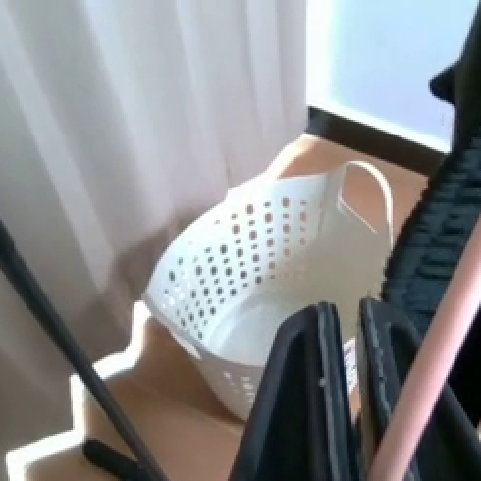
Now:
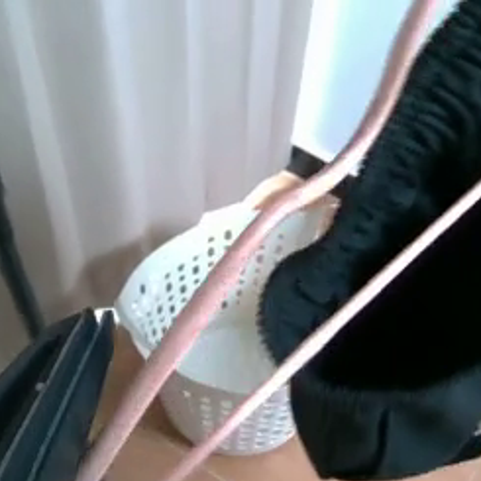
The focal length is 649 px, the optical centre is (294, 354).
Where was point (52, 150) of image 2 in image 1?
[59, 152]
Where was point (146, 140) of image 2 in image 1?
[154, 127]
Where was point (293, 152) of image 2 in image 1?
[310, 113]
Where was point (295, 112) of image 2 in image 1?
[307, 72]
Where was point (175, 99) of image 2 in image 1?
[177, 80]
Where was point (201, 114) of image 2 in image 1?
[207, 91]
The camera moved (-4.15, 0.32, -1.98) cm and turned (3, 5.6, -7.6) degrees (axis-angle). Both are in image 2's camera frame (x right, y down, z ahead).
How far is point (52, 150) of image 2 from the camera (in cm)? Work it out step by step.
Same point in image 1: (59, 152)
Lens distortion: small
Without the rotation = (59, 152) rotated by (-3, -5.6, 7.6) degrees = (17, 148)
Shift in x = 17 - 52 = -35 px
Pixels from centre = 17 - 294 = -277 px
Depth = (focal length * move right - pixels from centre * move ahead) / shift = (649 * (-4.15) - (-277) * (-1.98)) / (-35) = (-2693.35 - 548.46) / (-35) = -3241.81 / (-35) = 92.6 cm
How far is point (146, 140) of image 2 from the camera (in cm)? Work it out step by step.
Same point in image 1: (154, 127)
Lens distortion: small
Without the rotation = (154, 127) rotated by (-3, -5.6, 7.6) degrees = (119, 139)
Shift in x = 119 - 146 = -27 px
Pixels from centre = 119 - 294 = -175 px
Depth = (focal length * move right - pixels from centre * move ahead) / shift = (649 * (-4.15) - (-175) * (-1.98)) / (-27) = (-2693.35 - 346.5) / (-27) = -3039.85 / (-27) = 112.6 cm
